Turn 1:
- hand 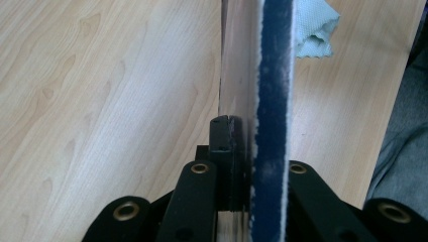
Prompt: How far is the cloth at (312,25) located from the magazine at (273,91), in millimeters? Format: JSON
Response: {"value_mm": 319}

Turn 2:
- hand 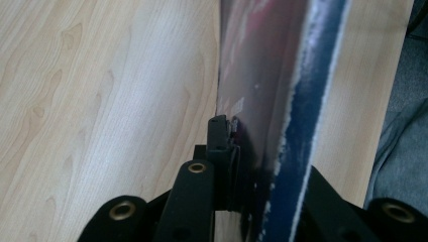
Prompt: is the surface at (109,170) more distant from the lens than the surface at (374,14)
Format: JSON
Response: {"value": false}

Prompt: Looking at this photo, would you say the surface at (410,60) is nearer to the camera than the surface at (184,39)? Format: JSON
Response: {"value": false}

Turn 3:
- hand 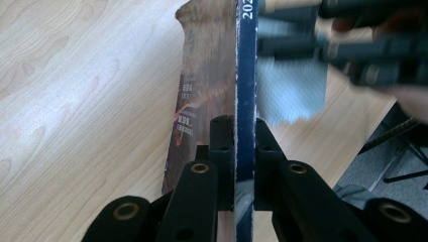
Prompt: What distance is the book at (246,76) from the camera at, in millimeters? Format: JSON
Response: {"value_mm": 73}

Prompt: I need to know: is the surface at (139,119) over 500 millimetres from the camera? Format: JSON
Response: {"value": false}

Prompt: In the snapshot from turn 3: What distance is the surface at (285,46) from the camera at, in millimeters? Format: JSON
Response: {"value_mm": 120}

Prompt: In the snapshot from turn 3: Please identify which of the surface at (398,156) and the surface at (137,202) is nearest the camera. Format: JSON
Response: {"value": "surface at (137,202)"}

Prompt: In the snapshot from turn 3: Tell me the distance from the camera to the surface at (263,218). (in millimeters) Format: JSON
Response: {"value_mm": 319}

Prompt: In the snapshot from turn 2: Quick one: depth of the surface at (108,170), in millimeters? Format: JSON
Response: {"value_mm": 262}

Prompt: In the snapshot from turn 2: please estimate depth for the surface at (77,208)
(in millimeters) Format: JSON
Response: {"value_mm": 254}

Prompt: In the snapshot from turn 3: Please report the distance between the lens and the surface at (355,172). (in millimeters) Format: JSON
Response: {"value_mm": 1118}

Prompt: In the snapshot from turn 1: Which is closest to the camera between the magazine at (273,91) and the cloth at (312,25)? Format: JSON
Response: {"value": "magazine"}

